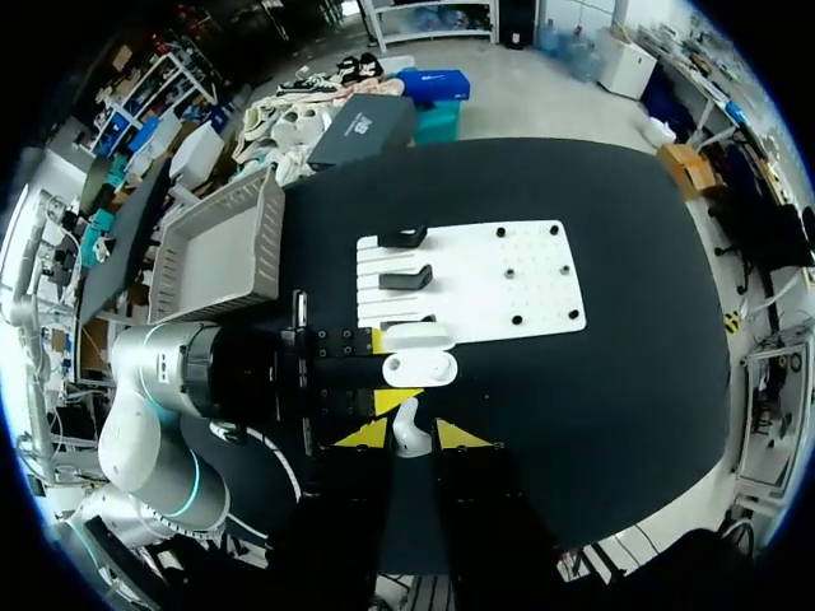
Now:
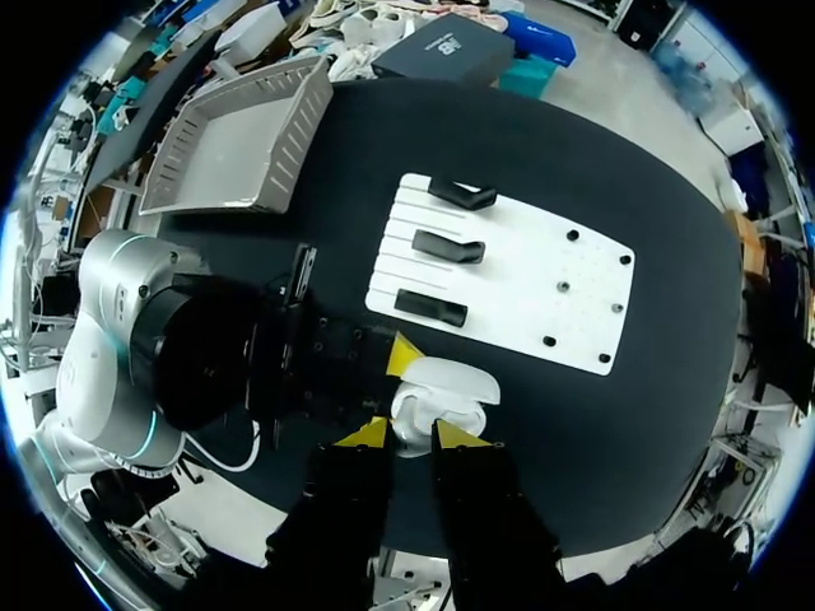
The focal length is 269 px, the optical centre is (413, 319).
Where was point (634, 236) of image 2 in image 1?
[554, 209]
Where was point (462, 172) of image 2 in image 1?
[400, 222]
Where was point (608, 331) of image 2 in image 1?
[565, 292]
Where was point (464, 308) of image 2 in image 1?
[431, 317]
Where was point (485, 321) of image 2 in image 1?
[456, 325]
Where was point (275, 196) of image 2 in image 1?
[266, 285]
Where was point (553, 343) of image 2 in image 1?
[521, 320]
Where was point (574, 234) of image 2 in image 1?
[502, 231]
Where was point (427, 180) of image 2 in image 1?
[375, 238]
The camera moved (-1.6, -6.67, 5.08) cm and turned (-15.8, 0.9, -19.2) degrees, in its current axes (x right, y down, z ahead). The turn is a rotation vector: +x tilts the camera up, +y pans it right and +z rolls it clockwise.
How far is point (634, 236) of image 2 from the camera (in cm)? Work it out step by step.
In image 1: (554, 209)
Lens distortion: too large to triangulate
Depth by eye ≈ 24.9 cm
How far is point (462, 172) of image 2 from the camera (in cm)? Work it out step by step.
In image 1: (400, 222)
Lens distortion: too large to triangulate
Depth by eye ≈ 27.3 cm
